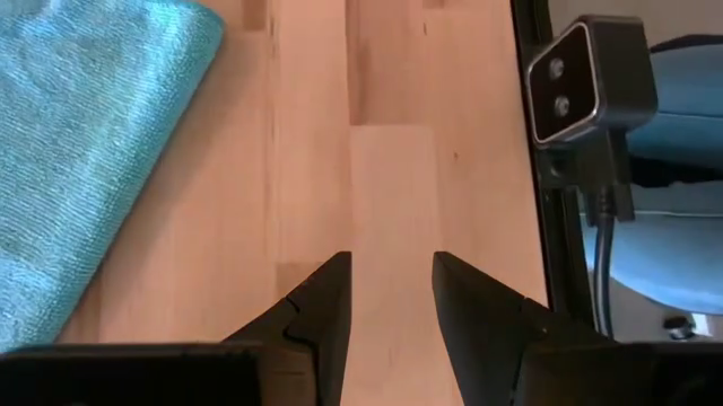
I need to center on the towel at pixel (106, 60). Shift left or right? left
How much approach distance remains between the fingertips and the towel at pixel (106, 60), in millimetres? 95
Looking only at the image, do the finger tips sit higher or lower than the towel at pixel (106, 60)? lower
